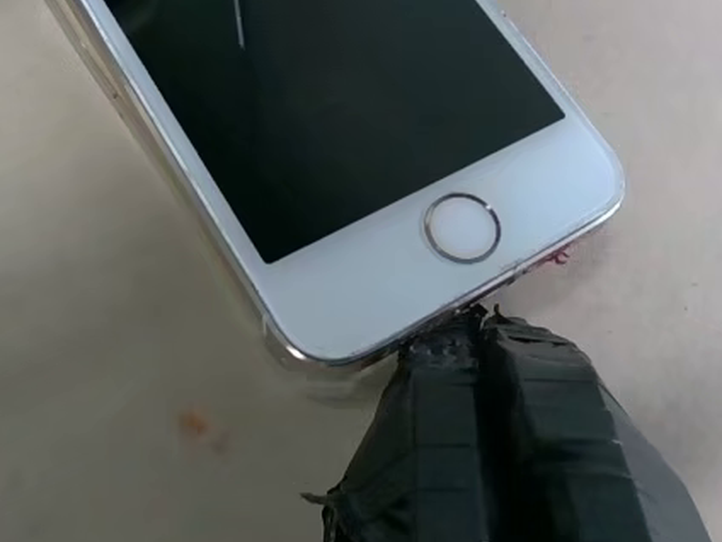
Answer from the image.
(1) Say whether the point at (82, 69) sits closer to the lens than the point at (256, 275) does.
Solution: No.
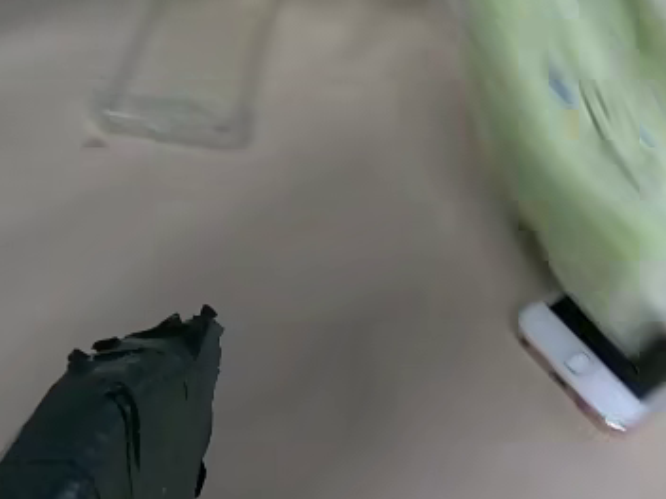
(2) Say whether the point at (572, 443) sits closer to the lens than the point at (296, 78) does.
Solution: Yes.
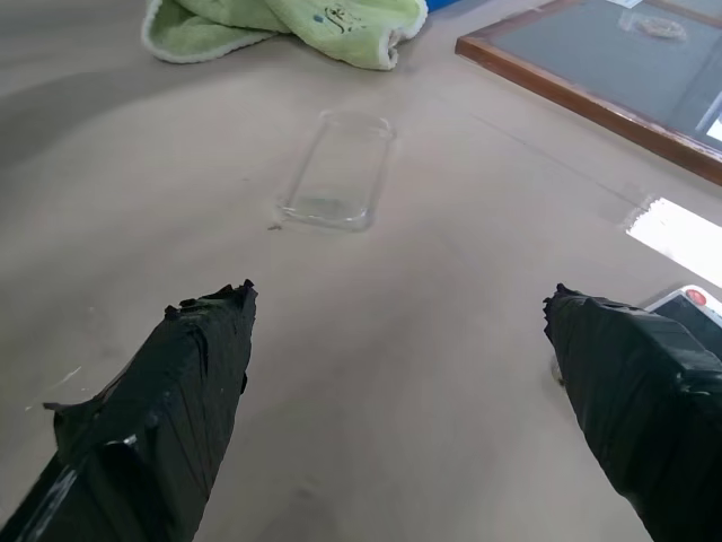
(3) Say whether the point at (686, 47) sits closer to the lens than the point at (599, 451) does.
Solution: No.
